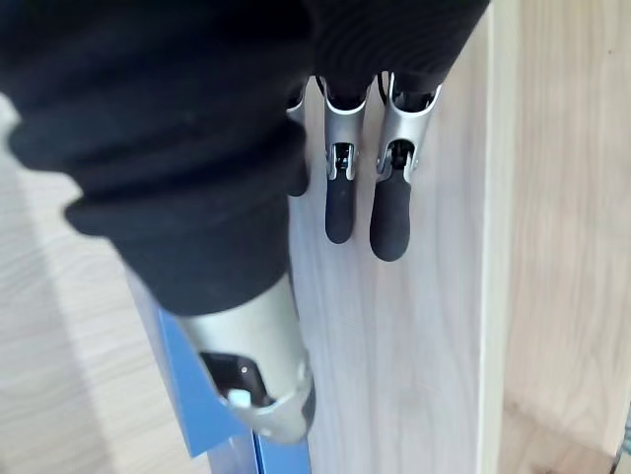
(1) Distance of point (x=60, y=233) from the lens?
Solution: Along the camera's viewing axis, point (x=60, y=233) is 31.5 centimeters out.
(2) Quick one: depth of point (x=438, y=183)?
Solution: From where the picture was taken, point (x=438, y=183) is about 11.7 centimeters away.
(3) Checking: how far is point (x=486, y=281) from my camera right now?
Solution: Seen from the camera, point (x=486, y=281) lies at a depth of 11.1 centimeters.
(4) Point (x=24, y=200) is how far from the camera?
Solution: From where the picture was taken, point (x=24, y=200) is about 29.3 centimeters away.
(5) Of the two, point (x=324, y=312) and point (x=204, y=348), which is closest to the camera?
Solution: Of point (x=204, y=348) and point (x=324, y=312), the one nearer the lens is point (x=204, y=348).
